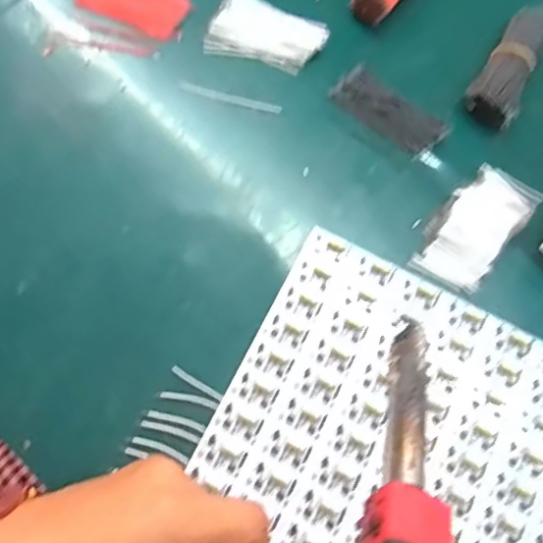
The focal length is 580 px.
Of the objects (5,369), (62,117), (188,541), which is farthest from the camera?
(62,117)

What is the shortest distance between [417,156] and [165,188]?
19.2 centimetres

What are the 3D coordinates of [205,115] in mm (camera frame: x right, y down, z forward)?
(-51, -120, 441)

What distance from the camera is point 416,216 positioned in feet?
1.42

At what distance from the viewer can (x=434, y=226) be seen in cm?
42.7

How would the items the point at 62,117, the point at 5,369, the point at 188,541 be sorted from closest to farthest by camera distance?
the point at 188,541, the point at 5,369, the point at 62,117

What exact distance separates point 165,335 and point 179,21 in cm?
25.4

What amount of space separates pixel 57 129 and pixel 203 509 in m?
0.30

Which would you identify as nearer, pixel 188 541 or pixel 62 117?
pixel 188 541

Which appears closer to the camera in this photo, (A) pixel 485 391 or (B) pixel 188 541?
(B) pixel 188 541

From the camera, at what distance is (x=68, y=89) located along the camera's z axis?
0.43m

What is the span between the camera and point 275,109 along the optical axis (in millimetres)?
448

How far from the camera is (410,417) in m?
0.25

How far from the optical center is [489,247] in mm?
420

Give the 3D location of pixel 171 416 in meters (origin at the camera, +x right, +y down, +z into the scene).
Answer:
(-0.065, 0.094, 0.377)

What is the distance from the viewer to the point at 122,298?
403 millimetres

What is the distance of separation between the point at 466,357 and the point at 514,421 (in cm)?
5.0

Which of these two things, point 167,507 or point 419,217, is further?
point 419,217

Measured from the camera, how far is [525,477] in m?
0.39

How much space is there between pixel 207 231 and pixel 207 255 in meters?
0.02

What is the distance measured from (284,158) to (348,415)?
19.2 cm

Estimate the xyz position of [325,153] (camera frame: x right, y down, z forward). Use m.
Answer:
(0.041, -0.090, 0.442)

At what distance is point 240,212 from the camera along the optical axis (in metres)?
0.42
